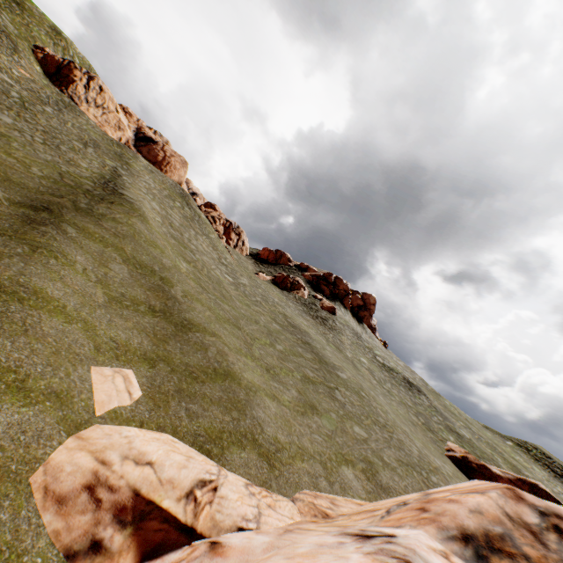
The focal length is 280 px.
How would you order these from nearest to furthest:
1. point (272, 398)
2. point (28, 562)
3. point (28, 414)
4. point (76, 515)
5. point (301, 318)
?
point (28, 562)
point (76, 515)
point (28, 414)
point (272, 398)
point (301, 318)

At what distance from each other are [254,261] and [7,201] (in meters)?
44.2

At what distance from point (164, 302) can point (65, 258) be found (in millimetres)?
4620

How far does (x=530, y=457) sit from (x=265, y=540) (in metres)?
65.2

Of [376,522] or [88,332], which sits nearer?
[376,522]

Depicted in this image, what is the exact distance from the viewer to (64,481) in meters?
5.41

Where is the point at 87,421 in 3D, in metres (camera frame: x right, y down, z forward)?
(-4.73, 3.42, 6.86)

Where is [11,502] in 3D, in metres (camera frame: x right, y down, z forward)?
(-4.55, 3.74, 4.75)

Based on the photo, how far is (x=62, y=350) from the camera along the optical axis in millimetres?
7809

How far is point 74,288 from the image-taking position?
401 inches

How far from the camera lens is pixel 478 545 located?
4914mm

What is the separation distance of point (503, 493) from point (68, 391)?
10348mm

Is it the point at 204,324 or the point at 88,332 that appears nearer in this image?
the point at 88,332

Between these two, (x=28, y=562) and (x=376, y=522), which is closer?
(x=28, y=562)

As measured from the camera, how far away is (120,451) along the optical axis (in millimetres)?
6535

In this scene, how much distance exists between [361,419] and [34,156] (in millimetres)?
27420

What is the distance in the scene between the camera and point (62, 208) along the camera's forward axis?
14.1m

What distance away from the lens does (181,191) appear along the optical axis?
143 feet

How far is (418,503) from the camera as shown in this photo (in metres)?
6.67

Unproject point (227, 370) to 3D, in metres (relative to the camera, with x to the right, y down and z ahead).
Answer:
(-2.45, 4.04, 12.75)

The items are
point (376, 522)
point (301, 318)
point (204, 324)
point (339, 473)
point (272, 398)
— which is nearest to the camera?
point (376, 522)

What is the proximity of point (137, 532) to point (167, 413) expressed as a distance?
11.8 feet

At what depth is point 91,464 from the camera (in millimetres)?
5934
